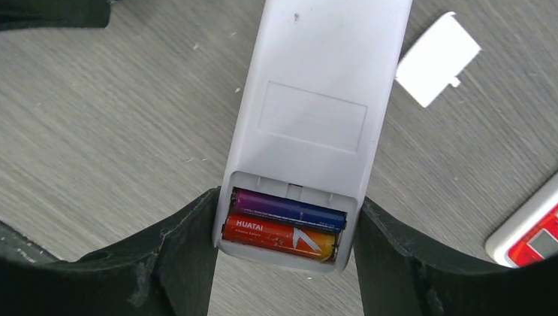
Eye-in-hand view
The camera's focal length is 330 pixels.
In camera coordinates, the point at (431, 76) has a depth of 20.0 centimetres.
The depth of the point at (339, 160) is 11.8 centimetres.
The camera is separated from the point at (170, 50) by 19.6 centimetres.
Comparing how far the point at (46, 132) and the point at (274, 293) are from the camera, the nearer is the point at (46, 132).
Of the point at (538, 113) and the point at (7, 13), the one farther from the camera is the point at (538, 113).
